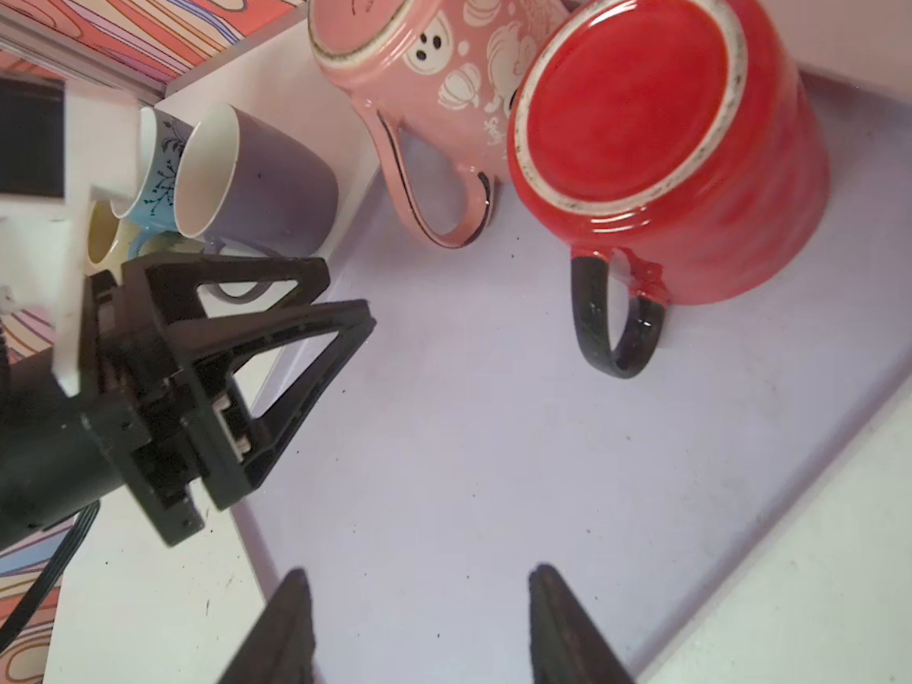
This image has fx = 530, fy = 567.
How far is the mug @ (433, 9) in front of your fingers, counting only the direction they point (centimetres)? 14.7 cm.
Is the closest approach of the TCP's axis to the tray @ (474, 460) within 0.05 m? No.
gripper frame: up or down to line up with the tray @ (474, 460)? Down.
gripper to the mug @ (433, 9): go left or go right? Right.
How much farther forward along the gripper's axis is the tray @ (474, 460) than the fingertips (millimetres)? 144 mm.
